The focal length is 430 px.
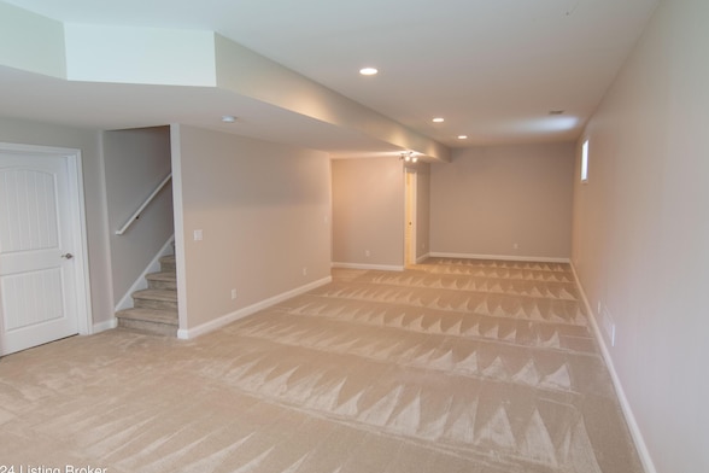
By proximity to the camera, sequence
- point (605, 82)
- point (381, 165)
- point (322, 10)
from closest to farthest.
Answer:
1. point (322, 10)
2. point (605, 82)
3. point (381, 165)

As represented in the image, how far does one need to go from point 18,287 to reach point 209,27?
3412 millimetres

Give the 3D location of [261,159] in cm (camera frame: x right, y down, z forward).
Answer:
(-125, -102, 578)

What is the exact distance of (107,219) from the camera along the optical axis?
16.6 feet

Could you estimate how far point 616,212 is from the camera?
3574 millimetres

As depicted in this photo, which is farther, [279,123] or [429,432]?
[279,123]

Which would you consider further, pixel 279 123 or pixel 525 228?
pixel 525 228

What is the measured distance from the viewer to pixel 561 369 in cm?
374

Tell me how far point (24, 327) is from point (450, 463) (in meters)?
4.34

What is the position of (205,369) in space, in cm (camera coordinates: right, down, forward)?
(-132, 118, 384)

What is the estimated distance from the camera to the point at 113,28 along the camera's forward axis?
2802 mm

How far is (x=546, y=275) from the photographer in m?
8.01

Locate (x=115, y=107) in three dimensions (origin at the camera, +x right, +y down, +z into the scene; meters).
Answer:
(-2.01, -1.08, 3.65)

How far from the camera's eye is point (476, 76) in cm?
396

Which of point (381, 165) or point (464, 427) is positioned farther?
point (381, 165)

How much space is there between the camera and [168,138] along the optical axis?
5.88m

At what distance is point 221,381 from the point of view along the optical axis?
359 centimetres

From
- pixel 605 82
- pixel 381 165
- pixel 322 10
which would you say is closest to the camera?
pixel 322 10

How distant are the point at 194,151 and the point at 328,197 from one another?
317cm

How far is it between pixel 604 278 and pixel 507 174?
6.01 m

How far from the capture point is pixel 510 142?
29.9ft

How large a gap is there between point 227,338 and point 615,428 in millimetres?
3596

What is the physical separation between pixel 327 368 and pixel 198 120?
2677 millimetres
